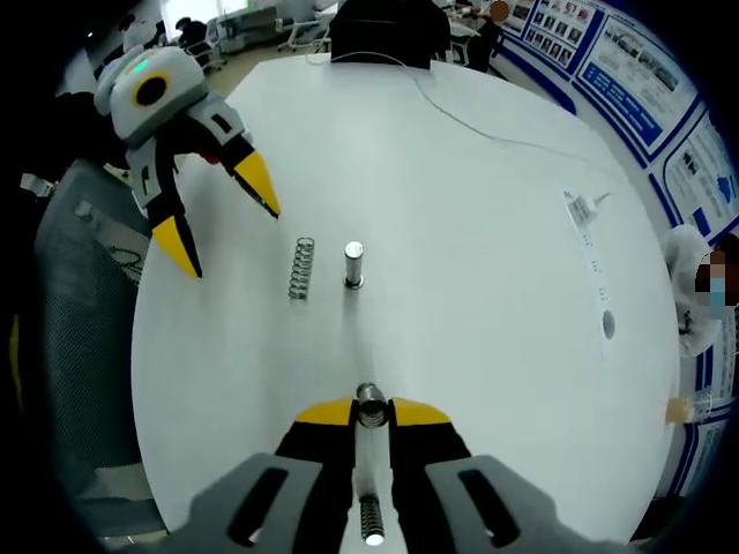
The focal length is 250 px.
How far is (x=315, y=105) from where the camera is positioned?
0.953ft

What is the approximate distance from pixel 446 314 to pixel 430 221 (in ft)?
0.308

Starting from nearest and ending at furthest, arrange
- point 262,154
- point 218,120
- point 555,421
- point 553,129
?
point 218,120
point 555,421
point 262,154
point 553,129

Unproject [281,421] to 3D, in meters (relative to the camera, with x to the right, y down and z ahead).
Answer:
(-0.073, 0.108, 0.161)

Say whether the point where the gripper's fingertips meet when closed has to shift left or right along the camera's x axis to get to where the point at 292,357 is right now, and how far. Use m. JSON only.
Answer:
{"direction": "left", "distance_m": 0.068}

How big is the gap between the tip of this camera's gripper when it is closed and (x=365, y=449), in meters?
0.076

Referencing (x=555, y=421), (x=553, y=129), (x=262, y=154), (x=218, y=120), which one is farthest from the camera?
(x=553, y=129)

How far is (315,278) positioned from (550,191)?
35.2cm

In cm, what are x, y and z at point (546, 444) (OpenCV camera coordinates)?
(18.1, 16.7, 16.4)

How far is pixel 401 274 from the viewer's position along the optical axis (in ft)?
0.690

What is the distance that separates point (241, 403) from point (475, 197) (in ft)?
1.020

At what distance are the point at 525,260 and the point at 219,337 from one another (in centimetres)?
31.3

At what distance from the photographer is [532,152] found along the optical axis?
1.003ft

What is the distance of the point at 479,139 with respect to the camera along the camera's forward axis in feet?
0.962

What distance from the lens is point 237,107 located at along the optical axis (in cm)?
28.9

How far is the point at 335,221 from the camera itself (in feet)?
0.729

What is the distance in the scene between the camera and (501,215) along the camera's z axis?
0.245 metres

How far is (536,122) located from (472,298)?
486 mm

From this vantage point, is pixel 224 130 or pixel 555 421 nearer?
pixel 224 130

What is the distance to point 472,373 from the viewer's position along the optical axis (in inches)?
7.34

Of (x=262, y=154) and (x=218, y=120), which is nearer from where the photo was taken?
(x=218, y=120)

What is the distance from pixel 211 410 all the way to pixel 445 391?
7.89 inches

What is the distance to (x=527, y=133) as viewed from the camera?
0.329 metres

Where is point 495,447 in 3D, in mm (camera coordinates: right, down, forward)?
(111, 147, 164)

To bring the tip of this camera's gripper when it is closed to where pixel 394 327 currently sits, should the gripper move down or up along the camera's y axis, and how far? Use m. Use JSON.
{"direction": "up", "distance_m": 0.028}

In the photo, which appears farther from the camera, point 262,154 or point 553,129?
point 553,129

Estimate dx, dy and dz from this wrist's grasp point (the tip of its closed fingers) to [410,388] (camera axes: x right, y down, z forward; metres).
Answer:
(0.025, 0.020, 0.054)
